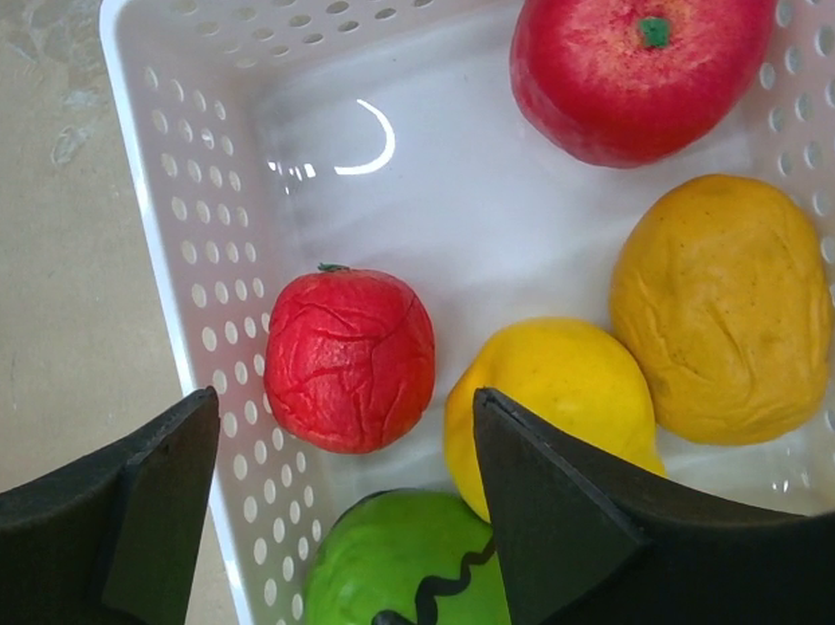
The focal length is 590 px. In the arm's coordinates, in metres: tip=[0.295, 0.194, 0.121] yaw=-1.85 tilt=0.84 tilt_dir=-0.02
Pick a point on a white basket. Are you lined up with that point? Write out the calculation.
White basket: at (177, 157)
Spot straight below the gripper: (383, 390)
Offset right in the picture ≈ -0.069 m
Offset up in the picture ≈ 0.079 m
Picture right, in the arm's axes = (cos(yaw), sin(yaw)) = (cos(-1.85), sin(-1.85)) = (-0.276, -0.961)
Picture up, in the arm's axes = (-sin(yaw), cos(yaw)) = (0.961, -0.276)
Move = offset right × picture right + offset up × picture up = -0.069 × (-0.276, -0.961) + 0.079 × (0.961, -0.276) = (0.095, 0.045) m
New position = tip + move = (0.295, 0.194) + (0.095, 0.045) = (0.390, 0.239) m
Length of the move = √(0.095² + 0.045²) = 0.105 m
Lined up (within 0.02 m)? 0.105 ≥ 0.02, so no
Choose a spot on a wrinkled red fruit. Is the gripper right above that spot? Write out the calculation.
Wrinkled red fruit: at (351, 361)
Spot straight below the gripper: (383, 390)
Offset right in the picture ≈ -0.010 m
Offset up in the picture ≈ 0.010 m
Picture right, in the arm's axes = (cos(yaw), sin(yaw)) = (cos(-1.85), sin(-1.85)) = (-0.276, -0.961)
Picture up, in the arm's axes = (-sin(yaw), cos(yaw)) = (0.961, -0.276)
Move = offset right × picture right + offset up × picture up = -0.010 × (-0.276, -0.961) + 0.010 × (0.961, -0.276) = (0.012, 0.007) m
New position = tip + move = (0.295, 0.194) + (0.012, 0.007) = (0.307, 0.201) m
Length of the move = √(0.012² + 0.007²) = 0.014 m
Lined up (within 0.02 m)? 0.014 < 0.02, so yes
